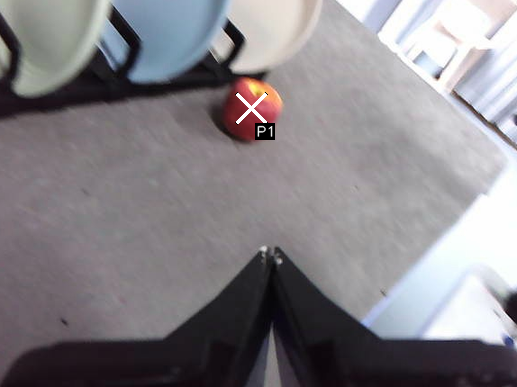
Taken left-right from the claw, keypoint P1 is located 2.2 cm to the left.
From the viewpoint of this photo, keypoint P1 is 47.3 cm away.
